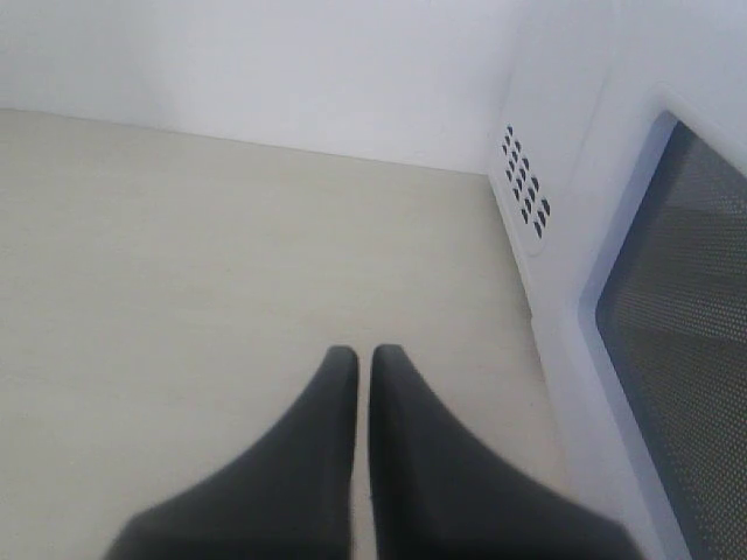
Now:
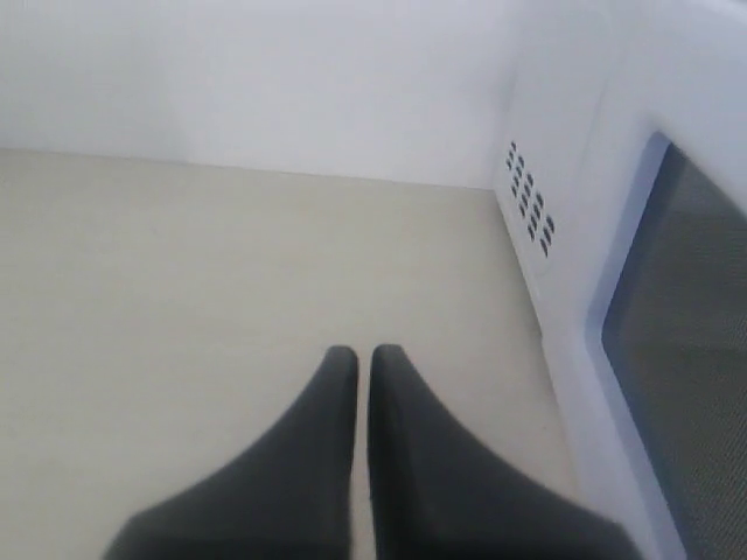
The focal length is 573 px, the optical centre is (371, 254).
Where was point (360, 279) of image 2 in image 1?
[349, 256]
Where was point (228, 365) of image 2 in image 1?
[211, 337]
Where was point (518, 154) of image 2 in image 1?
[515, 138]
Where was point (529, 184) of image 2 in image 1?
[525, 168]
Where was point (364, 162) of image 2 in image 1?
[357, 140]
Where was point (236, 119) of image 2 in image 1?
[226, 88]
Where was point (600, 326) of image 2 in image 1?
[595, 308]
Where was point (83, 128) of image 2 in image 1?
[66, 91]
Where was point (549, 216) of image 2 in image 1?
[544, 198]
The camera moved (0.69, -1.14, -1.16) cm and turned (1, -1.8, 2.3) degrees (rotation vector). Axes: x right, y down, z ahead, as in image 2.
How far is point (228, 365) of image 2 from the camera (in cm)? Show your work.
Same point in image 1: (211, 337)
Lens distortion: small
With the camera's turn undone = (211, 337) rotated by (-1, 1.8, -2.3) degrees = (233, 352)
Shift in y = 352 - 365 = -13 px
Pixels from centre = 352 - 254 = 98 px
Depth = (focal length · move down - pixels from centre · move ahead) / shift = (573 · (-1.14) - 98 · (-1.16)) / (-13) = (-653.22 - (-113.68)) / (-13) = -539.54 / (-13) = 41.5 cm
